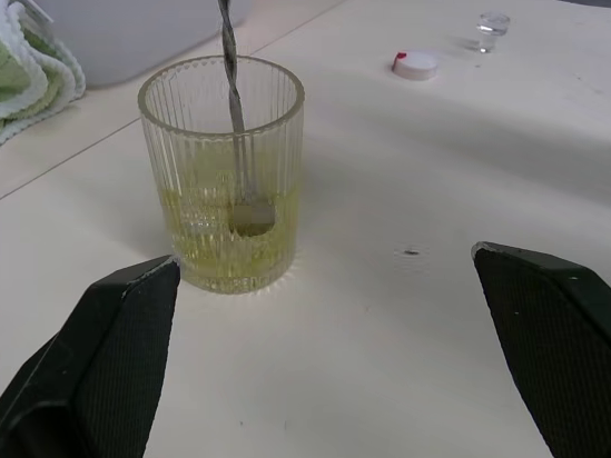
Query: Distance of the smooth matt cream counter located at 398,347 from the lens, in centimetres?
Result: It's about 19.6 centimetres away.
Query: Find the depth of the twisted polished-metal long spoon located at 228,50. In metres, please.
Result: Approximately 0.195 metres.
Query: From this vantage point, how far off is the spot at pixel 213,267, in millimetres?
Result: 200 millimetres.
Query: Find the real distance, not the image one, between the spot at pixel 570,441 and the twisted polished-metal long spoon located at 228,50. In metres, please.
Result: It's about 0.185 metres.
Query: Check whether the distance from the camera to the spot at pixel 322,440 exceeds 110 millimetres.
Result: Yes
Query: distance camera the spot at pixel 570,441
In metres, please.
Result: I'd say 0.072 metres.
